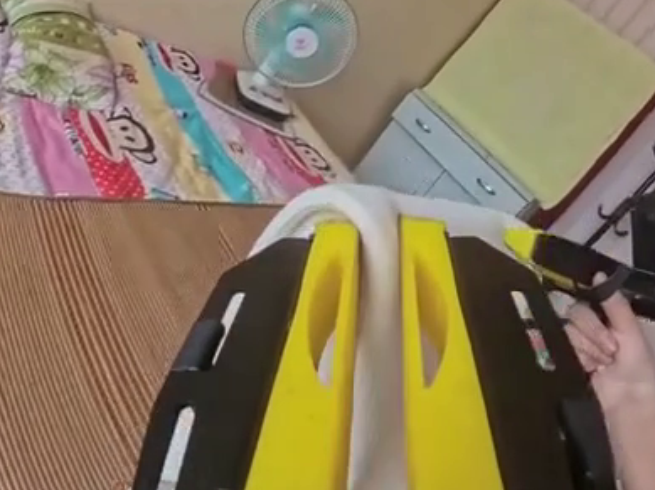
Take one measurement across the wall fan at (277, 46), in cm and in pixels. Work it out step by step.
Physical size ≈ 31.5 cm
Opposite edges: (243, 27), (331, 78)
Apparent size = sqrt((331 - 243)^2 + (78 - 27)^2) = 102 px
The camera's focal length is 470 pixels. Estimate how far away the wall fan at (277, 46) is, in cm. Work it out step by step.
Depth = focal length * physical size / apparent size = 470 * 31.5 / 102 = 145.1 cm
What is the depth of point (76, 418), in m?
0.44
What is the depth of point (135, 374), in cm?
54.8
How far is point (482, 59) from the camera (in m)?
2.27
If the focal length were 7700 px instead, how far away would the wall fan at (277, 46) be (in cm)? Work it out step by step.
Depth = focal length * physical size / apparent size = 7700 * 31.5 / 102 = 2377.9 cm
